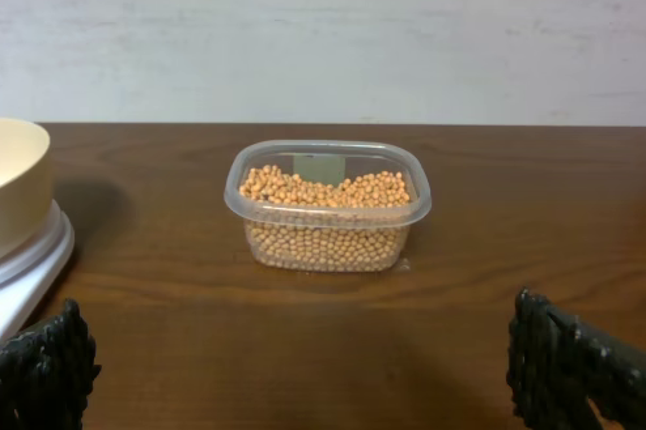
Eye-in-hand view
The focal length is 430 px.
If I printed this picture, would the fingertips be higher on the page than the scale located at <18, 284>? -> no
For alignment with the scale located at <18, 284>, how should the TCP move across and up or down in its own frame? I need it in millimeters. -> left 199 and down 116
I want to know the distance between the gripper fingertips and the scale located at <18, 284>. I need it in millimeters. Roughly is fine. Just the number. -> 290
